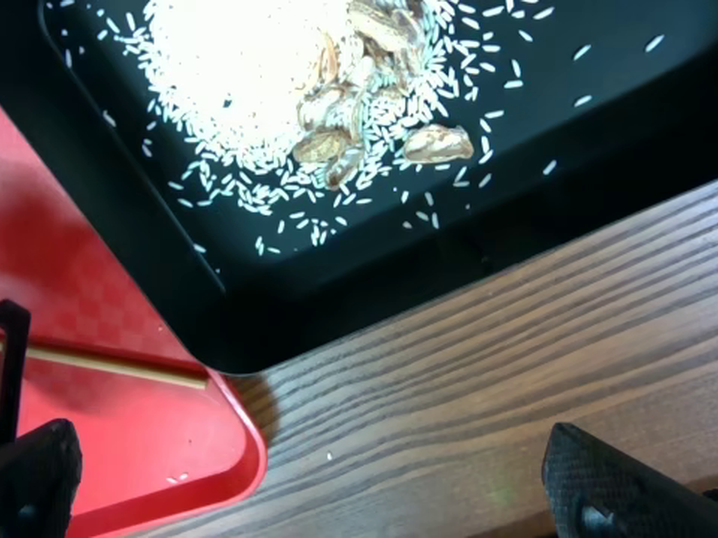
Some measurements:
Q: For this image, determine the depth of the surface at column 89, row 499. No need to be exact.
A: approx. 31 cm
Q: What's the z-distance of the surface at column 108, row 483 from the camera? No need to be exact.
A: approx. 30 cm
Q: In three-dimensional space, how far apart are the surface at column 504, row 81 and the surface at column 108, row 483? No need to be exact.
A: approx. 32 cm
